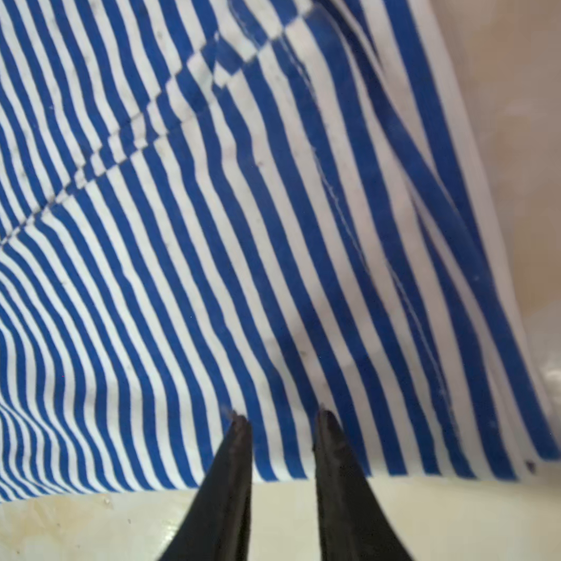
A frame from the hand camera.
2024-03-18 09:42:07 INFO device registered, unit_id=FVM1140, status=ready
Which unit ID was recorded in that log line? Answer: The unit ID recorded is FVM1140.
What would it take, sideways and vertically, for the arm to point at the spot @ (391, 462)? Answer: Shift 3.1 centimeters to the right and 1.1 centimeters down.
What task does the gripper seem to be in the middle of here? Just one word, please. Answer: Folding
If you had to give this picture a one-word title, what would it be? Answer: Stripes
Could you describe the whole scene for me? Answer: A blue and white striped cloth lies on a pale, slightly shiny surface, with creases and a fold running across its upper part. Two dark gripper fingers reach in from the bottom of the view, close to the cloth's lower edge.
How far does the camera sit from the spot @ (391, 462)? Answer: About 9.9 centimeters.
